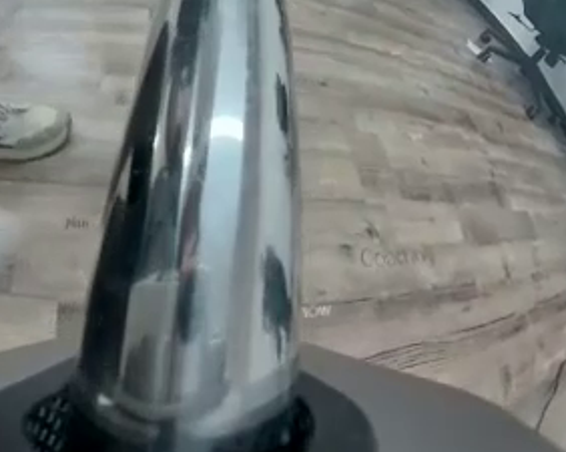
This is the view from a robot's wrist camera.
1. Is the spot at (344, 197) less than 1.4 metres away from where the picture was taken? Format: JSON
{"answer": true}
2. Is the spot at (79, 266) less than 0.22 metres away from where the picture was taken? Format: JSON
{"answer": false}
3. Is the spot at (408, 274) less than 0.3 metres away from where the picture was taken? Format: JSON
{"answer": false}
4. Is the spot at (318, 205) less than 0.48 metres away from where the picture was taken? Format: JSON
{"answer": false}
